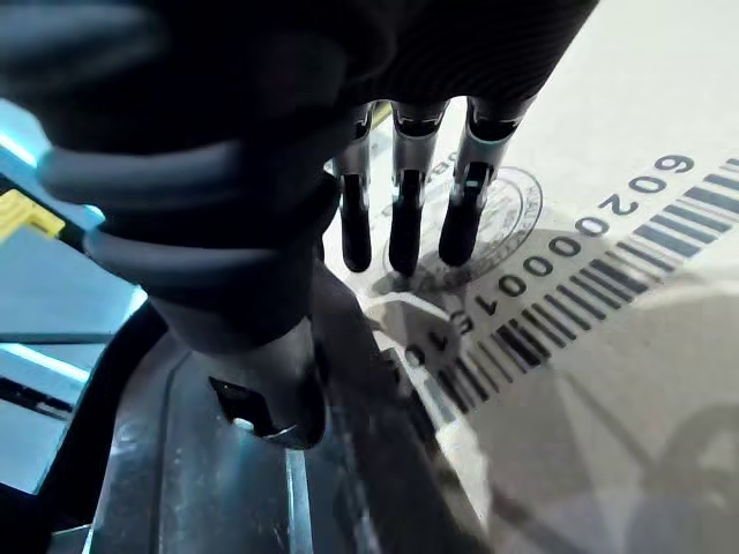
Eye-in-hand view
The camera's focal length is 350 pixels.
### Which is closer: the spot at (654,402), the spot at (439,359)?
The spot at (654,402)

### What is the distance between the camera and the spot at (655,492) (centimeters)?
6.6 cm

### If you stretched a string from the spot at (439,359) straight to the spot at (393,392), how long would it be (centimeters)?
3.3 cm

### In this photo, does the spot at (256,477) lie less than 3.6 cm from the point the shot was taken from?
Nope

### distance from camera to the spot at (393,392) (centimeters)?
7.8 cm

